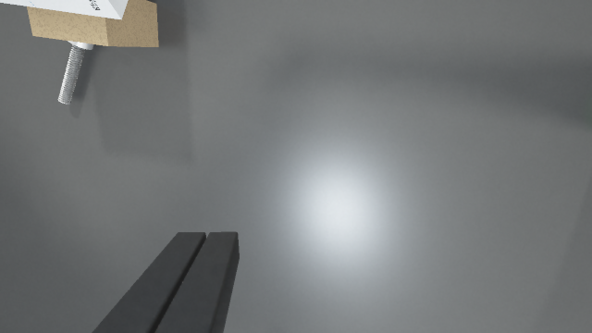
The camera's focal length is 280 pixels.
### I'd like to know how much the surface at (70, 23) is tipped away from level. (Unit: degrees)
0 deg

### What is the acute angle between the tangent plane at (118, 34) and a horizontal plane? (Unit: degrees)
90 deg

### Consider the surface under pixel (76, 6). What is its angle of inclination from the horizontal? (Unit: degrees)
52 deg

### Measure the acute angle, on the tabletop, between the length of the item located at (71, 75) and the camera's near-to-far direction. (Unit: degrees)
30 deg

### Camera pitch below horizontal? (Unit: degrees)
68 deg

